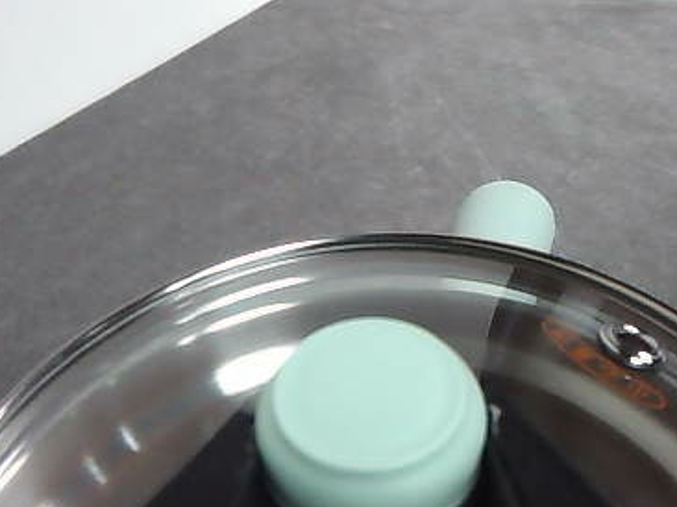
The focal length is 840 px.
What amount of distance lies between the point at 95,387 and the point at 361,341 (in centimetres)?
8.1

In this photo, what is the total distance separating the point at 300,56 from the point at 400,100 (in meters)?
0.103

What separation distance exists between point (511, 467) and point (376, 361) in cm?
2.3

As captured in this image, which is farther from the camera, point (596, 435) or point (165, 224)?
point (165, 224)

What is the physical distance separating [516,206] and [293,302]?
9.9 cm

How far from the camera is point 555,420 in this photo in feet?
0.559

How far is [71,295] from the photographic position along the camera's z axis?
1.414ft

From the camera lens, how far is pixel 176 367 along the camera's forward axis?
0.183 m

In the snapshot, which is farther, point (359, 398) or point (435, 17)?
point (435, 17)

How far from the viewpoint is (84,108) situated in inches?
23.07

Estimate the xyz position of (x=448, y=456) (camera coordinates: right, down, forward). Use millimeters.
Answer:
(13, 24, 100)

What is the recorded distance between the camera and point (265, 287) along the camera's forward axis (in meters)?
0.191

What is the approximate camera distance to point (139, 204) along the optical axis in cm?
48.9

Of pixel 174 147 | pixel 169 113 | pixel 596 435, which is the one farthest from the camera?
pixel 169 113

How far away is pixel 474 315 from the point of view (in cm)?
18.5

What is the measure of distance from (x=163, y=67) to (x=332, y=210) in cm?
23.0

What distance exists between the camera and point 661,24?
0.620 m

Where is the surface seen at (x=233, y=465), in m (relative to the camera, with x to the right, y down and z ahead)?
(-0.012, 0.024, 0.099)

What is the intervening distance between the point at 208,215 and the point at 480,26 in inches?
11.43

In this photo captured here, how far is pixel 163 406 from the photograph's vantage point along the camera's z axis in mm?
180

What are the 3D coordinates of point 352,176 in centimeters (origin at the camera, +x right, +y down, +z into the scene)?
(0.8, -4.6, 49.5)

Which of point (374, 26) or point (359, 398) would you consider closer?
point (359, 398)

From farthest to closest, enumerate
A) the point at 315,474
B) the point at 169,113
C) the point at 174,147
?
1. the point at 169,113
2. the point at 174,147
3. the point at 315,474
